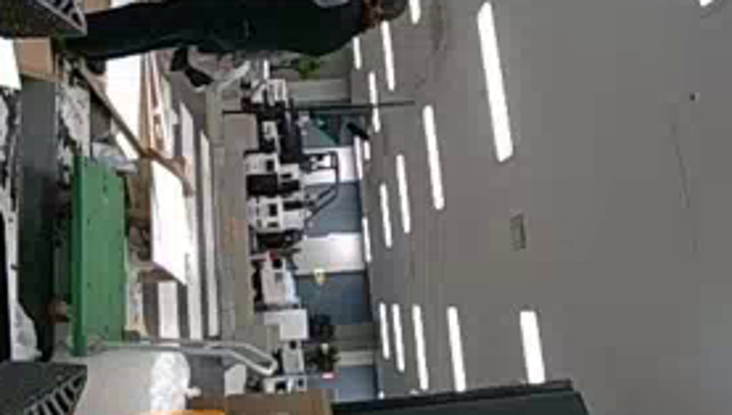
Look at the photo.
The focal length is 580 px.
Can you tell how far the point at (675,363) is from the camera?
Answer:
Roughly 8.9 feet from the viewpoint.
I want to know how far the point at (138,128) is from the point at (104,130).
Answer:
Roughly 1.9 feet in a straight line.
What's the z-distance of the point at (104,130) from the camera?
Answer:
It's roughly 10.2 feet from the lens.
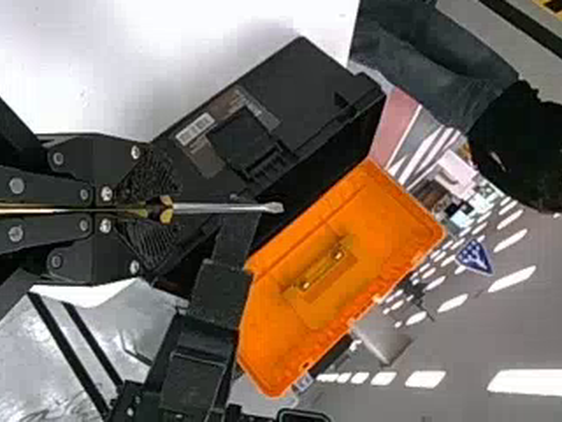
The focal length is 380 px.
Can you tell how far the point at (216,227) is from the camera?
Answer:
Roughly 1.3 feet from the viewpoint.
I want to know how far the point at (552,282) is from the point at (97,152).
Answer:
Roughly 17.6 feet in a straight line.
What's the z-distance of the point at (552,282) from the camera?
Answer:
It's roughly 14.1 feet from the lens.
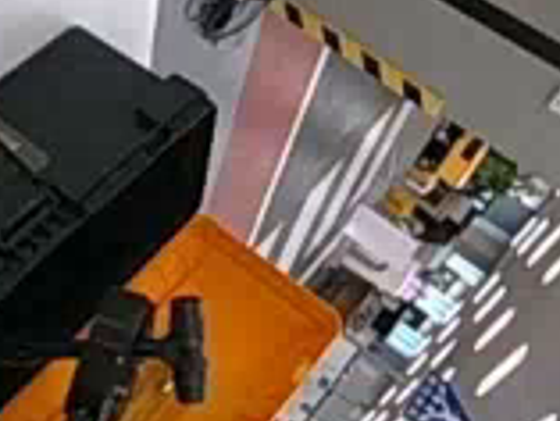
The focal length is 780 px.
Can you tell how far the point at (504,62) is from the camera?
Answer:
Roughly 8.6 feet from the viewpoint.
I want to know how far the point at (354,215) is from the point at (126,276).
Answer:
Roughly 27.4 feet in a straight line.
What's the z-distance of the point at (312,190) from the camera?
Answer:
It's roughly 20.3 feet from the lens.
